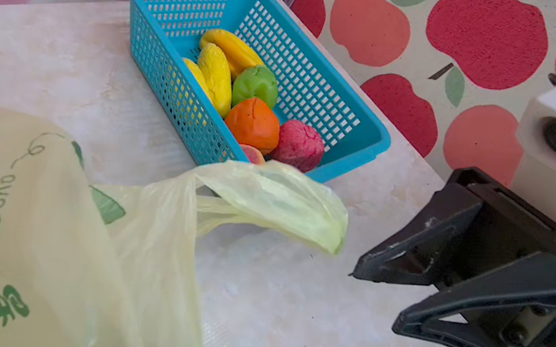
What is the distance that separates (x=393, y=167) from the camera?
0.741 metres

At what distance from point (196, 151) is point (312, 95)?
218 millimetres

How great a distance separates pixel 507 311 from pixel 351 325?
0.269 m

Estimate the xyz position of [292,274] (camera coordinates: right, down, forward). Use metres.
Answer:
(0.011, 0.112, 0.487)

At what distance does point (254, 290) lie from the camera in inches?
17.51

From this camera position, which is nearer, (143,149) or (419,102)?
(143,149)

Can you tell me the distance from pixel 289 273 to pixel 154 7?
38.7 centimetres

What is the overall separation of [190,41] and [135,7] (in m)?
0.183

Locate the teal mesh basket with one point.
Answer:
(299, 61)

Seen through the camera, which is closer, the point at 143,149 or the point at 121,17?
the point at 143,149

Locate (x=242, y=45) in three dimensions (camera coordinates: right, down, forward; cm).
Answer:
(-6.0, -18.9, 61.4)

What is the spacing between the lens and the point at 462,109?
2.680 feet

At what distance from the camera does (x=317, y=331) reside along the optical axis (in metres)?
0.463

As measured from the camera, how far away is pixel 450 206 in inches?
10.13

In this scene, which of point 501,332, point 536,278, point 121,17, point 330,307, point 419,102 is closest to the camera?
point 536,278

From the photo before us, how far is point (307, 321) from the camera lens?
463mm

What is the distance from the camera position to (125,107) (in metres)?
0.481

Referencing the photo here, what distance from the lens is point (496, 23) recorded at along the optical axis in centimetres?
75.4
